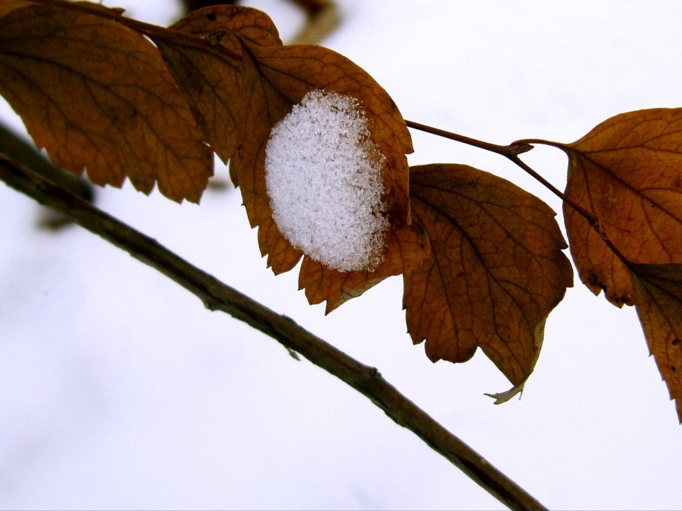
Find the depth of the brown leaf with snow at 254,119.
9.0 centimetres
Camera-to-leaf stem at 531,172 range?
9.4 centimetres
How distant is the snow clump at 328,182 from the brown leaf with snow at 254,119?
0.9 centimetres
How far from the camera would you say the snow clump is?
9.1 centimetres
In this picture, how far from the camera is point 369,384?
10.1 centimetres
How far from the camera would you say point 75,57 is?
9.8 centimetres
Estimate, in the real 3D scene, the distance from point 369,384 to the leaf stem at 531,172.
2.7 centimetres
